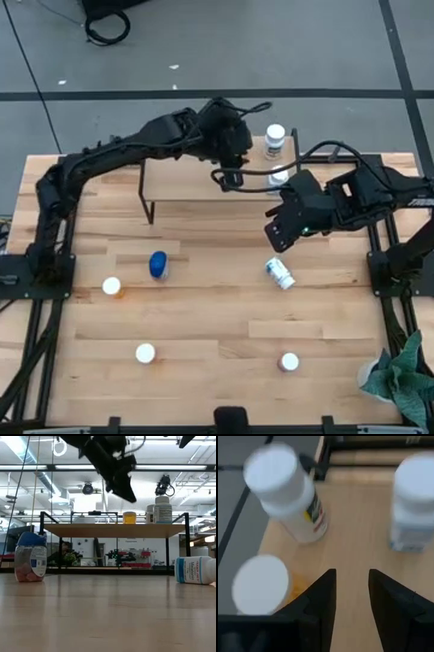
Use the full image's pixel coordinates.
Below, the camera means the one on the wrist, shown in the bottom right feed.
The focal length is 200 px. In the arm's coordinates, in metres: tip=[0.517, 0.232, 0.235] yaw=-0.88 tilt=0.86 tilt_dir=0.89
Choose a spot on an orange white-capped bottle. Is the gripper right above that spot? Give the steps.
Orange white-capped bottle: at (262, 586)
Going straight down, the gripper lands at: (377, 624)
Offset right in the image ≈ -0.069 m
Offset up in the image ≈ 0.003 m
Image right, in the arm's axes = (cos(yaw), sin(yaw)) = (cos(-0.88), sin(-0.88)) = (0.637, -0.771)
Image up, in the arm's axes = (-sin(yaw), cos(yaw)) = (0.771, 0.637)
Move = offset right · image right + offset up · image up = -0.069 · (0.637, -0.771) + 0.003 · (0.771, 0.637) = (-0.042, 0.055) m
New position = tip + move = (0.517, 0.232) + (-0.042, 0.055) = (0.475, 0.287) m
Distance to move = √((-0.042)² + 0.055²) = 0.069 m
Lined up (within 0.02 m)? 0.069 ≥ 0.02, so no
